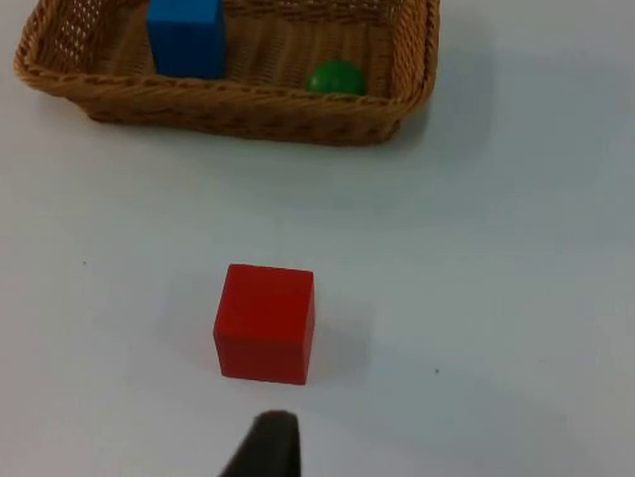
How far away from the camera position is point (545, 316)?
0.470 m

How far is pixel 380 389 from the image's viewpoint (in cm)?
43.9

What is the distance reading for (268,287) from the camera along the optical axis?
0.424 meters

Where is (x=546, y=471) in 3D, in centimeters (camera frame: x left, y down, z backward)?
(-12.2, 12.4, -40.5)

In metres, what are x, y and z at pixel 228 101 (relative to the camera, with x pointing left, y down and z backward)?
(0.060, -0.093, -0.522)

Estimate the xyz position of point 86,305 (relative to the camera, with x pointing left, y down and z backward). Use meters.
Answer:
(0.144, 0.042, -0.482)

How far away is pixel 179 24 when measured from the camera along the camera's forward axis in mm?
562

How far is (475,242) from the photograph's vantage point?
51.0 cm

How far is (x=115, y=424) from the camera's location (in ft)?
1.405

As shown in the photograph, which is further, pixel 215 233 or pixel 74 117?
pixel 74 117

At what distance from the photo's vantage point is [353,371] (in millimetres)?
447

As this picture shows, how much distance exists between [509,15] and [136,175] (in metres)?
0.356

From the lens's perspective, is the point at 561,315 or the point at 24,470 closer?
the point at 24,470

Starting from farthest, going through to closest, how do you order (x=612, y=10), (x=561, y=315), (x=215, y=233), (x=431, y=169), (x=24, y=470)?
(x=612, y=10)
(x=431, y=169)
(x=215, y=233)
(x=561, y=315)
(x=24, y=470)

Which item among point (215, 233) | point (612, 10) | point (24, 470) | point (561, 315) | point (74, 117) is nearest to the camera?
point (24, 470)

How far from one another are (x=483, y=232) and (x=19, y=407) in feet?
1.008

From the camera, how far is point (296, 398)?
43.6cm

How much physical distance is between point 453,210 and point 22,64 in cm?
31.4

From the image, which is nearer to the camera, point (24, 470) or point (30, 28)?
point (24, 470)

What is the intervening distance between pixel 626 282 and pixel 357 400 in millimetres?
193

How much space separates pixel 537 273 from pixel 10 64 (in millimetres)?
449

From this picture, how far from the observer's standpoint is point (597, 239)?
51.0cm

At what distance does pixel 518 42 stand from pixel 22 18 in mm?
428
